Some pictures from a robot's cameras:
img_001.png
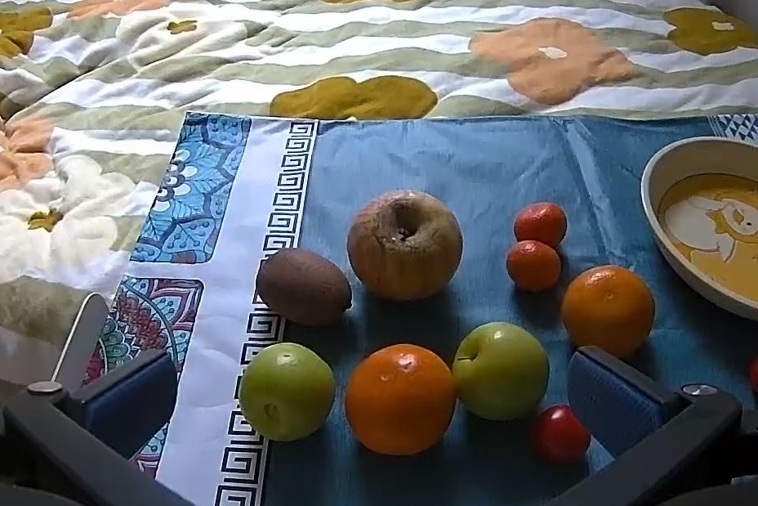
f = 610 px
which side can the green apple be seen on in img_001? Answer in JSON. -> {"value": "right"}
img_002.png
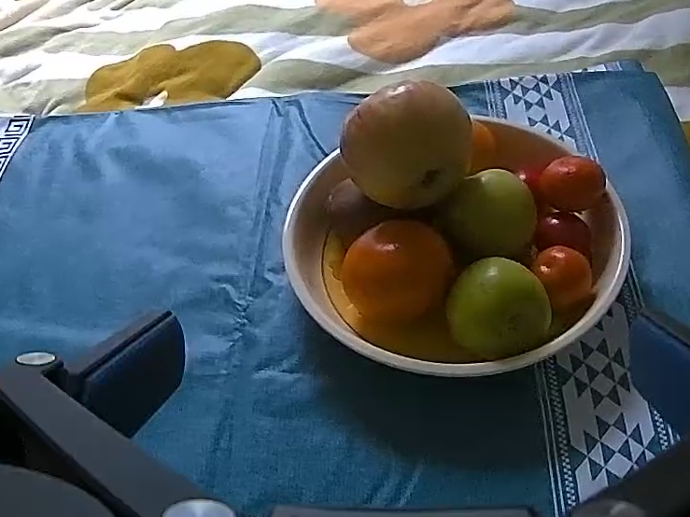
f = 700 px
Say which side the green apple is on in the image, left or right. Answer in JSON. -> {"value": "right"}
